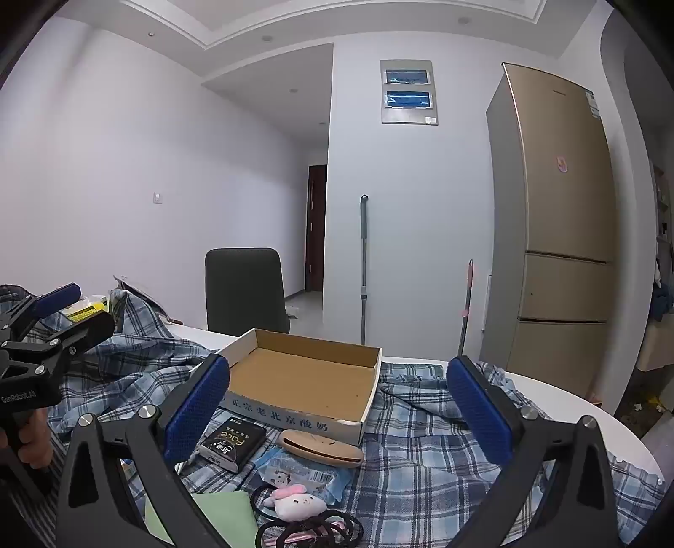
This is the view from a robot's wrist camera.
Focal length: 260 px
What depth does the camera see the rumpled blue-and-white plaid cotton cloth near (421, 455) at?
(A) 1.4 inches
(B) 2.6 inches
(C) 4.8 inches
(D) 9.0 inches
D

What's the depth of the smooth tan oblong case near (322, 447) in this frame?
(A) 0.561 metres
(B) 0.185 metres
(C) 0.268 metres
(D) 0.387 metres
B

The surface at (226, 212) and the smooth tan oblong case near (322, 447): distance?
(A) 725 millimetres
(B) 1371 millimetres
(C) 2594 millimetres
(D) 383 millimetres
C

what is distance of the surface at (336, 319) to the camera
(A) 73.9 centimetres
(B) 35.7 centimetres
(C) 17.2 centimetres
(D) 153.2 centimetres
D

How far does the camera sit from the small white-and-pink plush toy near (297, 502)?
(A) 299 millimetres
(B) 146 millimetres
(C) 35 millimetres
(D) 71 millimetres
B

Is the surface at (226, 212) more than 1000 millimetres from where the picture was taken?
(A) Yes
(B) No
A

